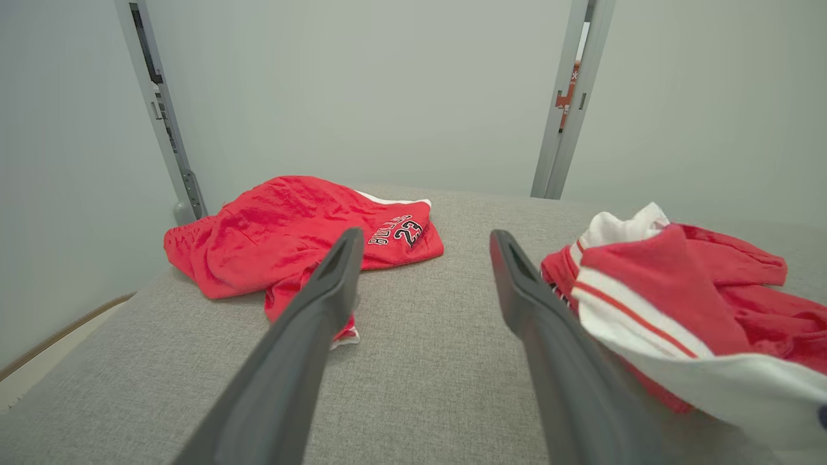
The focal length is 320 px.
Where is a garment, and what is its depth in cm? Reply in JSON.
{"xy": [251, 249], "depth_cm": 29.9}
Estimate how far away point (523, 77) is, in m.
0.674
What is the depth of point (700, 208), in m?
0.749
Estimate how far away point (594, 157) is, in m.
0.732
